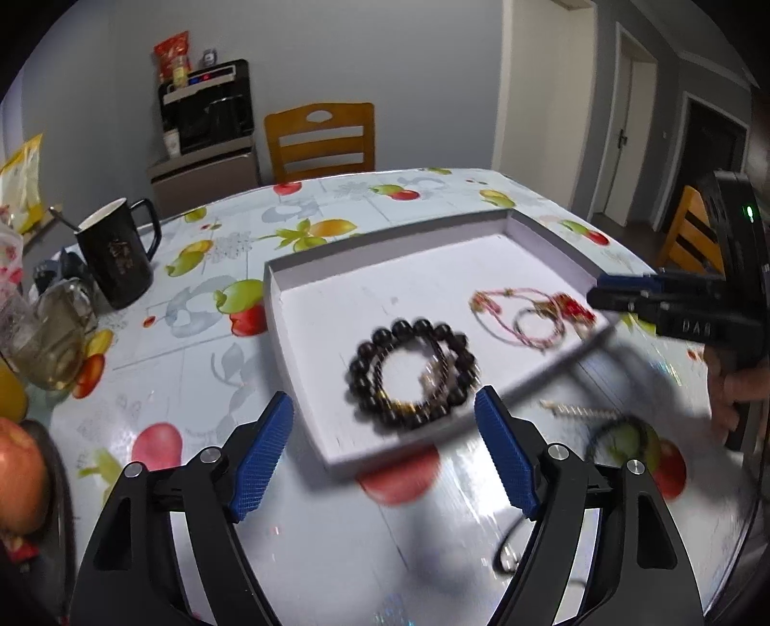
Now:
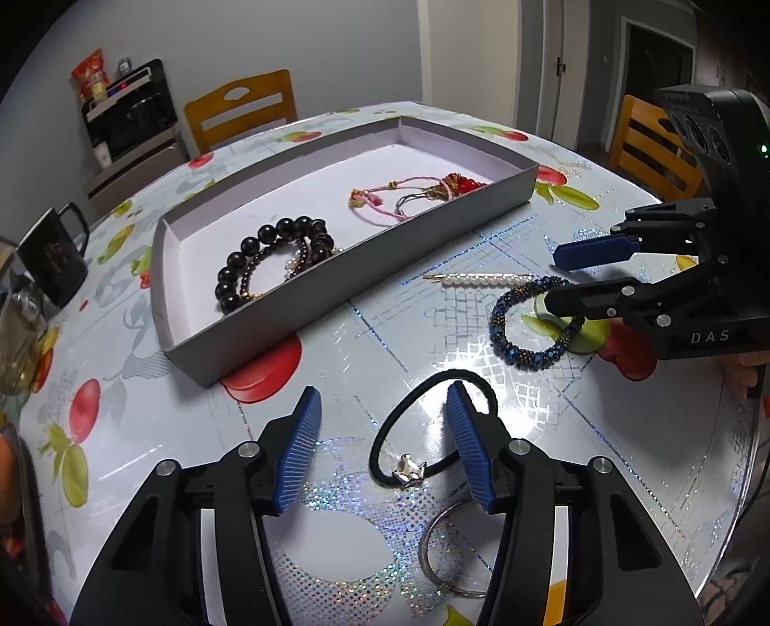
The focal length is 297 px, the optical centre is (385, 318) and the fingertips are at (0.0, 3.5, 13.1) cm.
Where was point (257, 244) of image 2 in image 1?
[390, 338]
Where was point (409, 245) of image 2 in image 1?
[536, 381]
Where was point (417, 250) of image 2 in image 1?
[539, 382]
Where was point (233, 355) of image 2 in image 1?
[382, 464]
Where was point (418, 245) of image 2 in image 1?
[542, 379]
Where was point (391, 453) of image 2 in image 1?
[509, 553]
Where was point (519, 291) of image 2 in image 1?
[607, 425]
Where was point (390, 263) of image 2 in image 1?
[520, 394]
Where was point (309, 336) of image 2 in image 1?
[447, 451]
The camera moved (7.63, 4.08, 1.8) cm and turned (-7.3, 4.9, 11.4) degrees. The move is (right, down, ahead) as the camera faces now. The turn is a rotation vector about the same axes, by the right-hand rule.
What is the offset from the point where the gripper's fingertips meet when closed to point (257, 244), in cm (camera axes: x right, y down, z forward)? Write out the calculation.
Same point in image 1: (390, 338)
Lens distortion: too large to triangulate
Estimated depth ≈ 19.2 cm
Right of the camera ≈ -9.1 cm
Down from the camera ≈ -5.2 cm
Offset = (right, down, depth) − fingertips = (-9.1, -5.2, 19.2) − (0.0, 3.5, 13.1) = (-9.1, -8.7, 6.1) cm
Between the fingers? no
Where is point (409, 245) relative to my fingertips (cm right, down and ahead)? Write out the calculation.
Same point in image 1: (536, 381)
Lens distortion: too large to triangulate
Estimated depth ≈ 16.8 cm
Right of the camera = (x − centre x) × depth ÷ focal length = (409 − 385) × 16.8 ÷ 297 = 1.4 cm
Down from the camera = (y − centre y) × depth ÷ focal length = (245 − 318) × 16.8 ÷ 297 = -4.1 cm
Offset = (right, down, depth) − fingertips = (1.4, -4.1, 16.8) − (0.0, 3.5, 13.1) = (1.4, -7.6, 3.7) cm
Between the fingers? no
